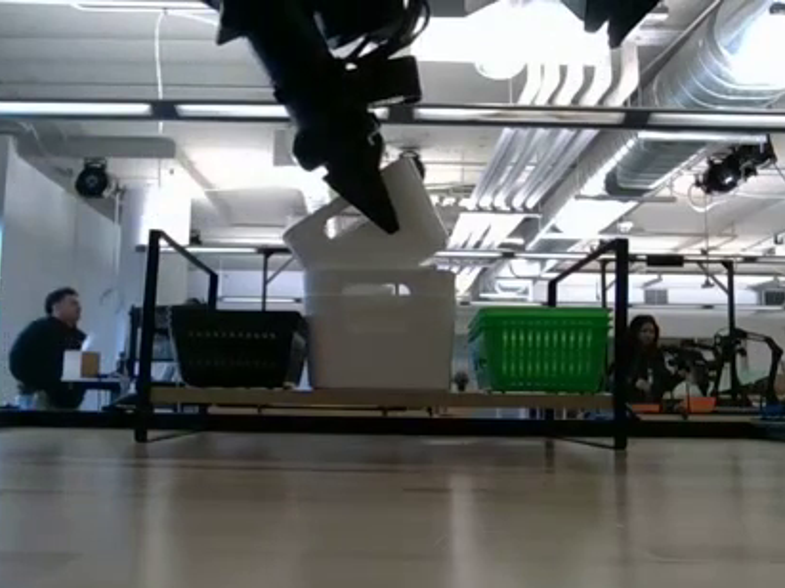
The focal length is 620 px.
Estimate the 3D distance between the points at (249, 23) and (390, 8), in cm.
12.5
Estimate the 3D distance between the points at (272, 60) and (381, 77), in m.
0.088
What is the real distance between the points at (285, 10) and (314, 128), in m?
0.119
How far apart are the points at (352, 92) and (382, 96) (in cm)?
2.5
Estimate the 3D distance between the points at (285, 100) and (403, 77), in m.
0.098
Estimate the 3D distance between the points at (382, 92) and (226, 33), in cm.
13.3
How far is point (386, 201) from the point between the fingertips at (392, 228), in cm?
2.6
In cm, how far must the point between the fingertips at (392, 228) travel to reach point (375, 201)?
3.0
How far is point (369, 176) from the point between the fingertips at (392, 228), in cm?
5.0
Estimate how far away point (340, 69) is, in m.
0.498
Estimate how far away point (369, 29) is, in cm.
54.0
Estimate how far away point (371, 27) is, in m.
0.539
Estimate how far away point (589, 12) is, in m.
0.440
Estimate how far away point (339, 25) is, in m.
0.526
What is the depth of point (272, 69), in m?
0.504
